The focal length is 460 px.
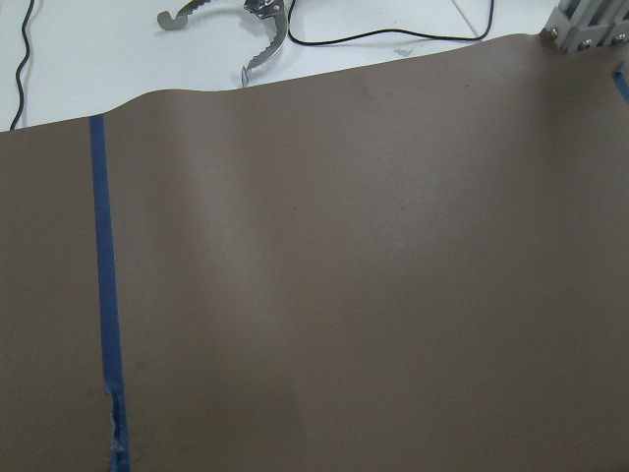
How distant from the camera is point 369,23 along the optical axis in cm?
55.8

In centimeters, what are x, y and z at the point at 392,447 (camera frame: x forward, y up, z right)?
(23.2, -10.6, 3.9)

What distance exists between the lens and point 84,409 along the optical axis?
0.238 meters

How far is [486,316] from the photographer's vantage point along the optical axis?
26.7 cm

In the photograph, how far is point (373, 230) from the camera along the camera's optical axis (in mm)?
294

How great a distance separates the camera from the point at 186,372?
0.248 metres

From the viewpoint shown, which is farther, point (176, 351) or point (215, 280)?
point (215, 280)

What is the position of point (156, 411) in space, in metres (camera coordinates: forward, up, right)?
(0.238, -0.090, -0.082)

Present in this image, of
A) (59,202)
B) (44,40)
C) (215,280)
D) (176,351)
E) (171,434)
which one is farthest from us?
(44,40)

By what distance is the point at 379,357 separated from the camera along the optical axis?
0.254 metres

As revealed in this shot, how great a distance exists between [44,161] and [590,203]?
0.372m

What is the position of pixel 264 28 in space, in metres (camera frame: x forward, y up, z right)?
(0.544, 0.251, -0.060)

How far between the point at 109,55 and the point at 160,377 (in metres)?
0.417

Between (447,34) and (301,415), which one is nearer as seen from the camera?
(301,415)

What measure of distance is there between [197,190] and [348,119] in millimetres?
122

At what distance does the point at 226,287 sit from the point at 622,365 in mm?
229

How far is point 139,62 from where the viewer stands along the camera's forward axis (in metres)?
0.512

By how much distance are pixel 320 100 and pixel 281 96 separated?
3.0 centimetres

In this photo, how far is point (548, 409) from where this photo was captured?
0.243 metres

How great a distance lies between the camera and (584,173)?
1.045 feet

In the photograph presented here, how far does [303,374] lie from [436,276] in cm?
10.0

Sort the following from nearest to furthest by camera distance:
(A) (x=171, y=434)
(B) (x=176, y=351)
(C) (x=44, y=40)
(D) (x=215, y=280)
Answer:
(A) (x=171, y=434)
(B) (x=176, y=351)
(D) (x=215, y=280)
(C) (x=44, y=40)

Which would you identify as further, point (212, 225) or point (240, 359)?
point (212, 225)
